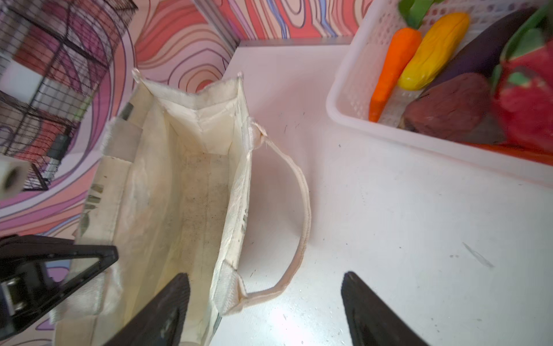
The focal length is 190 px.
fingertips to the toy carrot at pixel (x=392, y=65):
right by 20.2 cm, up by 9.1 cm, forward by 27.5 cm
jaw tips to the purple eggplant at pixel (x=484, y=50) forward along the gripper's axis:
22.0 cm
gripper-frame offset to the yellow toy vegetable at pixel (x=433, y=50):
right by 24.5 cm, up by 10.8 cm, forward by 25.6 cm
the purple eggplant at pixel (x=484, y=50) up/down from approach axis (gripper frame):
up by 10.6 cm
